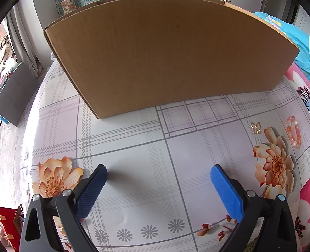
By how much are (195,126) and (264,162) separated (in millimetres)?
101

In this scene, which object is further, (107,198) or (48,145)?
(48,145)

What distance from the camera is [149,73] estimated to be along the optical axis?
0.096 meters

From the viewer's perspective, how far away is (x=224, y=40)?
2.88 inches

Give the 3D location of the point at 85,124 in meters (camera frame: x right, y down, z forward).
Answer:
(-0.082, -0.002, 0.136)

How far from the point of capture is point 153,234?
3.29 inches

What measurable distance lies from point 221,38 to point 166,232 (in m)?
0.168

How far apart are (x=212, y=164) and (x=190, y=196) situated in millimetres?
38

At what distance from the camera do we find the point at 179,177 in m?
0.108

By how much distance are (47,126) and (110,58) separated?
144mm

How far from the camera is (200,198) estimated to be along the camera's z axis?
0.319 ft

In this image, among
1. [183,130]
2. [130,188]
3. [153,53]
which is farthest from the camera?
[183,130]

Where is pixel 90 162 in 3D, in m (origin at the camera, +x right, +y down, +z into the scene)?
(-0.068, 0.036, 0.116)

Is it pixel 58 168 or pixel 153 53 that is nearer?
pixel 153 53

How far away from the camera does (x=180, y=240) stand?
7.9cm

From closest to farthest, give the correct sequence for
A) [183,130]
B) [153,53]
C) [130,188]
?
[153,53]
[130,188]
[183,130]

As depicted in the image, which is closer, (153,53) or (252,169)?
(153,53)

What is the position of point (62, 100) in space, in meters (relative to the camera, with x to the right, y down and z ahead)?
(-0.144, -0.042, 0.157)

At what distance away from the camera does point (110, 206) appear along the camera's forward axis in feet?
0.315

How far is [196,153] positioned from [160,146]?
0.036m

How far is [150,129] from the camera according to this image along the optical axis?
131mm

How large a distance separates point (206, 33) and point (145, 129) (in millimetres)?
105

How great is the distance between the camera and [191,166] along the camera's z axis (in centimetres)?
11.2
